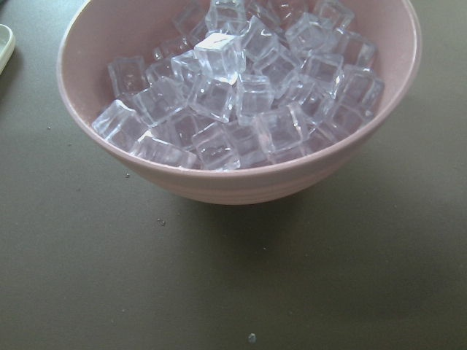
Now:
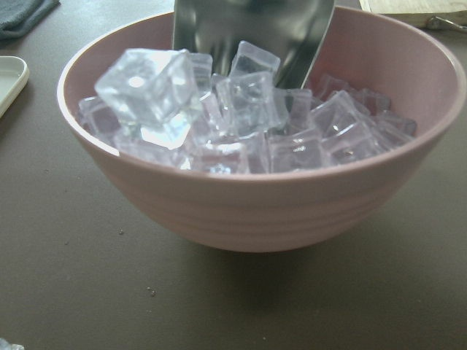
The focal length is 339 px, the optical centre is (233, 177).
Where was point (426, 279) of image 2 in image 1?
[401, 189]
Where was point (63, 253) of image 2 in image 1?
[77, 198]
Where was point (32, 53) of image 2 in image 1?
[14, 20]
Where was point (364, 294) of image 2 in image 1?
[348, 205]
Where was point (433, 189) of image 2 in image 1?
[405, 113]
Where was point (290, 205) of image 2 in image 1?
moved
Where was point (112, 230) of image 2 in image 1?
[118, 175]
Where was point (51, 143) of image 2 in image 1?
[48, 103]
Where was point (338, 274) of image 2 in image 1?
[325, 192]
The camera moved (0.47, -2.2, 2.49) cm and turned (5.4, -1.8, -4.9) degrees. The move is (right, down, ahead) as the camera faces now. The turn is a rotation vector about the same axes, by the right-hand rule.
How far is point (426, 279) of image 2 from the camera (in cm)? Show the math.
Match in image 1: (401, 189)
Lens distortion: small
Without the rotation = (401, 189) rotated by (-5.4, 1.8, 4.9) degrees = (413, 237)
Parallax in y = 237 - 279 = -42 px
Pixels from centre = 237 - 177 = 60 px
Depth = (focal length × move down - pixels from centre × move ahead) / parallax = (339 × (-2.2) - 60 × 2.49) / (-42) = (-745.8 - 149.4) / (-42) = -895.2 / (-42) = 21.3 cm
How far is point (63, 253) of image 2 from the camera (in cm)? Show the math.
Match in image 1: (77, 198)
Lens distortion: small
Without the rotation = (77, 198) rotated by (-5.4, 1.8, 4.9) degrees = (86, 217)
Parallax in y = 217 - 253 = -36 px
Pixels from centre = 217 - 177 = 40 px
Depth = (focal length × move down - pixels from centre × move ahead) / parallax = (339 × (-2.2) - 40 × 2.49) / (-36) = (-745.8 - 99.6) / (-36) = -845.4 / (-36) = 23.5 cm
